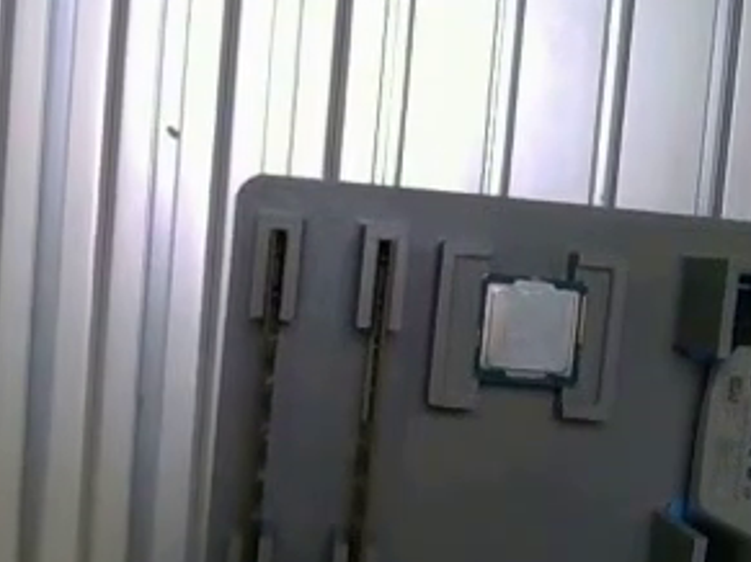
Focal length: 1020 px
Question: Which image half, left or right, should the arm drop a lid in so it shares a side with the part of the grey holder @ (507, 527)?
Answer: Right

Question: If the small square silver chip @ (527, 333) were shoved to the right across the picture, would it head toward the edge or the middle?
Answer: The edge

Question: Compared with the small square silver chip @ (527, 333), does the ram have more room between it and the photo's bottom edge?
Answer: No

Question: Suppose something hits the ram on the side next to the small square silver chip @ (527, 333). Does the ram move right or left in the image?
Answer: Left

Question: In a top-to-bottom list of what's in the photo, would the small square silver chip @ (527, 333) be placed ahead of the ram?
Answer: Yes

